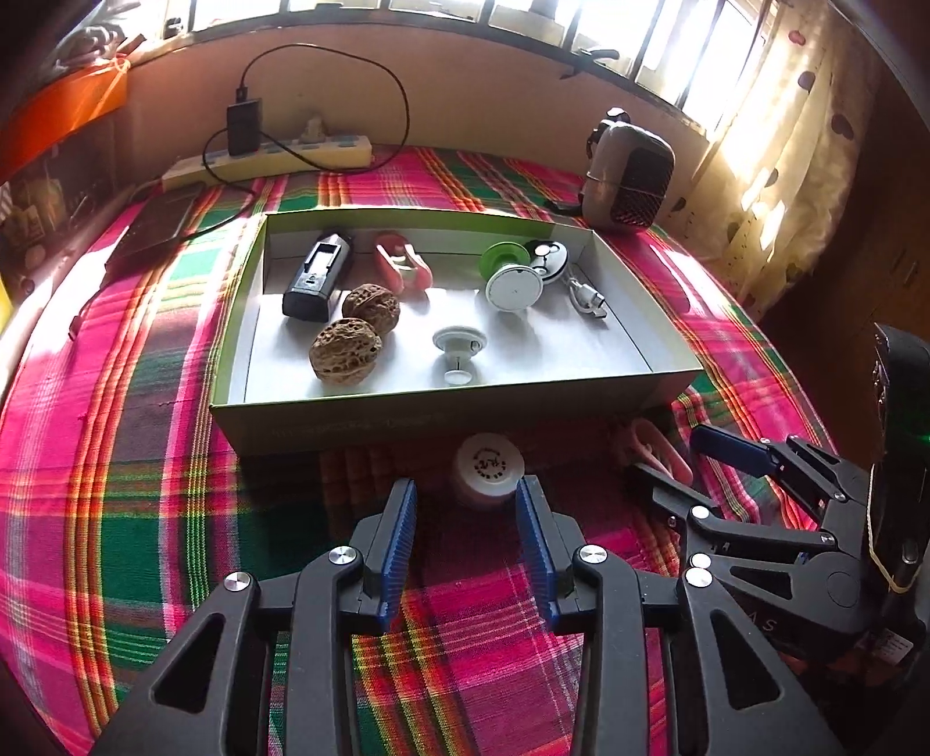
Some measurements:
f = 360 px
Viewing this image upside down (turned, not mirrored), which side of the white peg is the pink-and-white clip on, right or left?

left

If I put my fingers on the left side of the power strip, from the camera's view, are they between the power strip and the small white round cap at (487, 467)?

no

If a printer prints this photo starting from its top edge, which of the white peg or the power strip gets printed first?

the power strip

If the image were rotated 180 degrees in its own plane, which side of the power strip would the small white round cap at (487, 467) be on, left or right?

left

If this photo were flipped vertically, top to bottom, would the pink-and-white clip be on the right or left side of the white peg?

right

